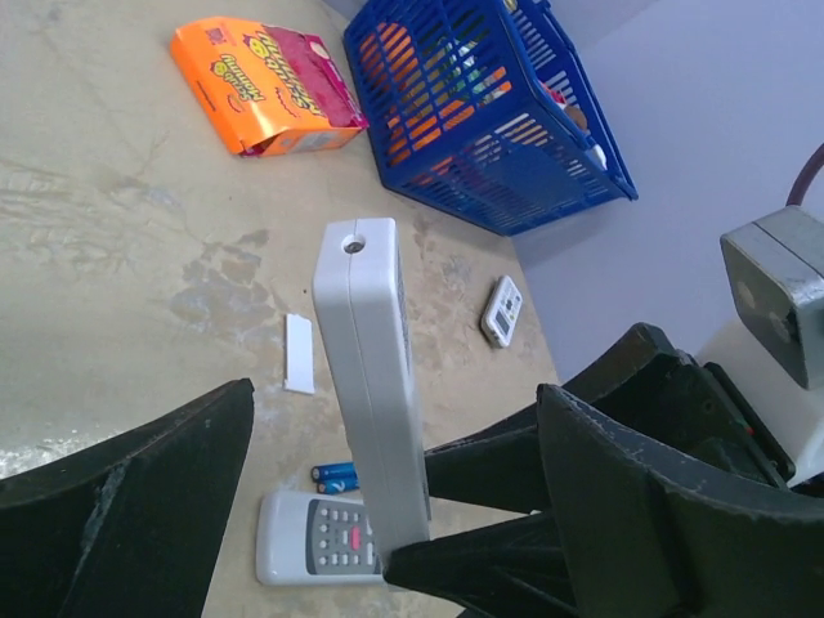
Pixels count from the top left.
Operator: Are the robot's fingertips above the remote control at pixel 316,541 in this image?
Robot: Yes.
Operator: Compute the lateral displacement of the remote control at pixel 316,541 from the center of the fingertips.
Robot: From here, 5.8 cm to the left.
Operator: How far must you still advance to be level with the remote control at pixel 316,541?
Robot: 2.3 cm ahead.
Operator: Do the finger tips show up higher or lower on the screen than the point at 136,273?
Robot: The finger tips are lower in the photo.
